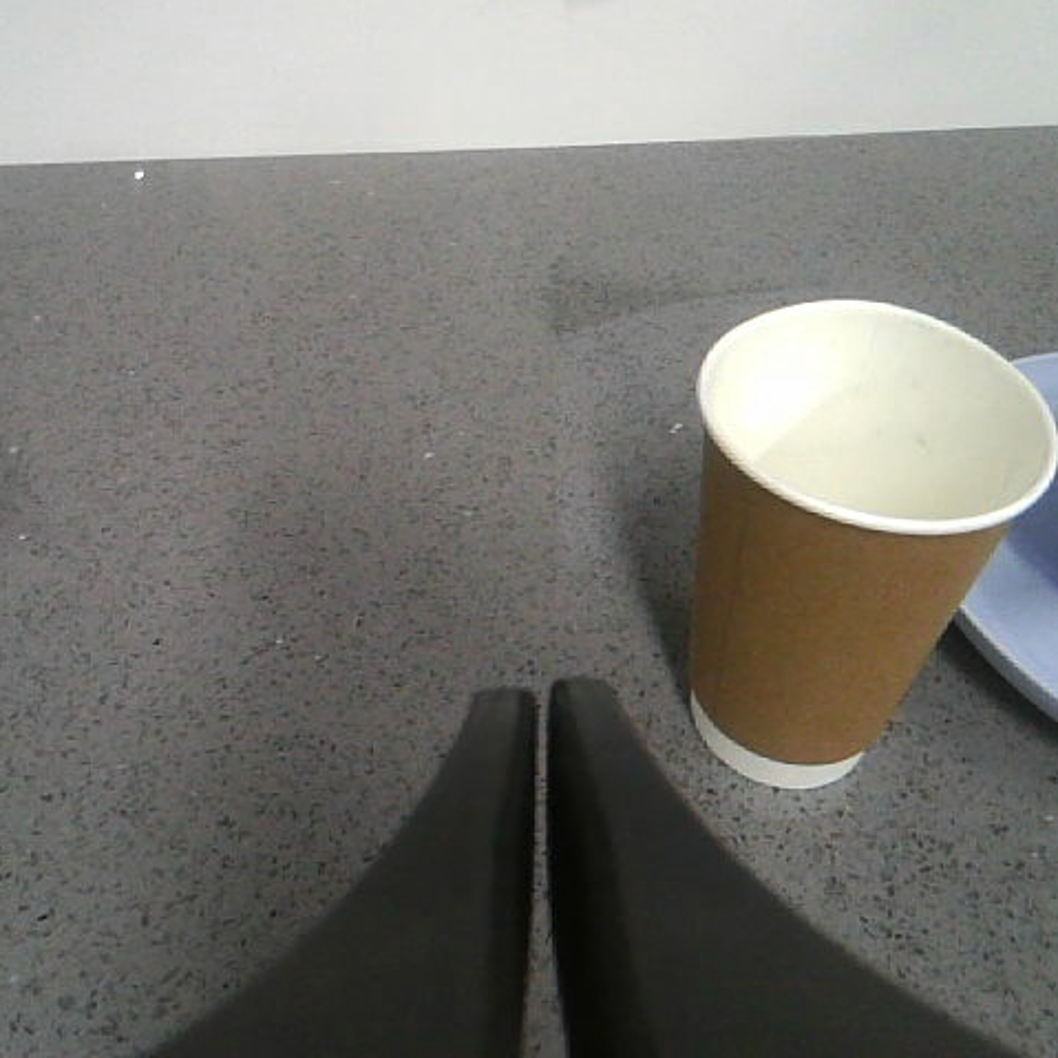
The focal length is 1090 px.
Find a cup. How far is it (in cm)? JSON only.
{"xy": [880, 445], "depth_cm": 31.9}
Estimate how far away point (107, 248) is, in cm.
55.1
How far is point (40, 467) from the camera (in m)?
0.432
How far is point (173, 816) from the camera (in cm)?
32.3
